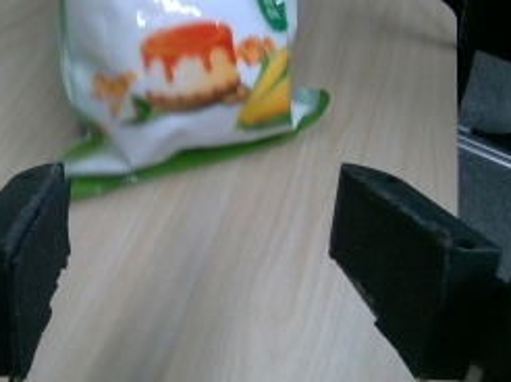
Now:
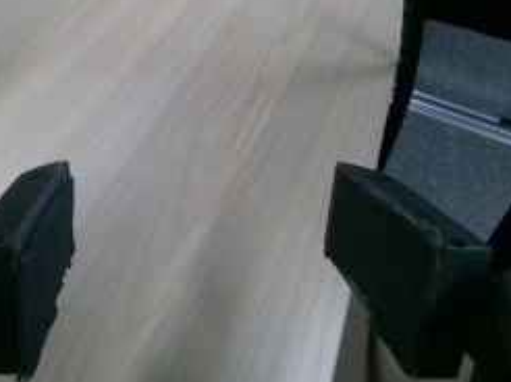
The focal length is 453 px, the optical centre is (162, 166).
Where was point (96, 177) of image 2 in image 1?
[133, 376]
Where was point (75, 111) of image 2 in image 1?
[97, 265]
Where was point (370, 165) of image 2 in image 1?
hidden
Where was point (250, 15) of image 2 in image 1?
hidden
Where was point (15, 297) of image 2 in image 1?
on the gripper
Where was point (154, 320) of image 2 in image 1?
out of view
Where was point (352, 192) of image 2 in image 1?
on the gripper
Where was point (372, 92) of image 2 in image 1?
hidden
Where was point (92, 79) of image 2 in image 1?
[113, 212]
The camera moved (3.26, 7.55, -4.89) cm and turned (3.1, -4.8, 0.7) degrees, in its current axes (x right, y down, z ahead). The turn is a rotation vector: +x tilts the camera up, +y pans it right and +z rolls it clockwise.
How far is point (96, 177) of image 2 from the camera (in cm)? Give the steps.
Same point in image 1: (133, 376)
Lens distortion: small
Corrected for the turn = (133, 376) rotated by (-3.1, 4.8, -0.7) degrees = (174, 406)
Parallax in y = 406 - 177 = 229 px
Pixels from centre = 406 - 166 = 240 px
Depth = (focal length * move down - pixels from centre * move ahead) / parallax = (453 * 7.55 - 240 * (-4.89)) / 229 = (3420.15 - (-1173.6)) / 229 = 4593.75 / 229 = 20.1 cm
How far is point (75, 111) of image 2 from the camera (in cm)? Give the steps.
Same point in image 1: (97, 265)
Lens distortion: small
Corrected for the turn = (97, 265) rotated by (-3.1, 4.8, -0.7) degrees = (136, 291)
Parallax in y = 291 - 111 = 180 px
Pixels from centre = 291 - 166 = 125 px
Depth = (focal length * move down - pixels from centre * move ahead) / parallax = (453 * 7.55 - 125 * (-4.89)) / 180 = (3420.15 - (-611.25)) / 180 = 4031.4 / 180 = 22.4 cm
